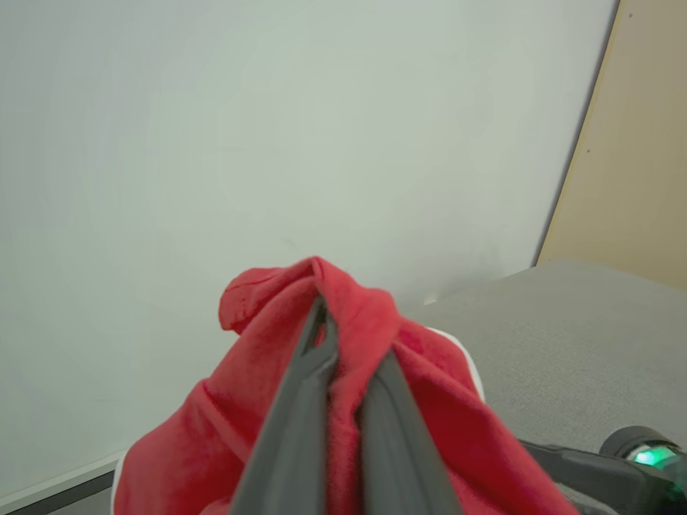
Question: Next, the distance between pixel <103, 235> and pixel <656, 151>. Report lengths in millimeters.
Answer: Roughly 1675 mm

Question: Which of pixel <62, 197> and pixel <471, 161> is at the greater distance from the camera?
Answer: Pixel <471, 161>

Question: Pixel <300, 175> is how far from the camera? Report lengths in millimeters.
Answer: Roughly 679 mm

Question: between pixel <36, 42> and pixel <656, 151> which is further from camera
Answer: Pixel <656, 151>

Question: What depth does the camera see pixel <84, 481> at? Report lengths in millimeters.
Answer: Roughly 559 mm

Question: I'm wondering how far pixel <36, 42> is from pixel <471, 161>. Report lengths in millimeters.
Answer: Roughly 996 mm

Question: Find the distance between pixel <84, 481> and pixel <300, 175>. Report lengths in millimeters.
Answer: Roughly 675 mm

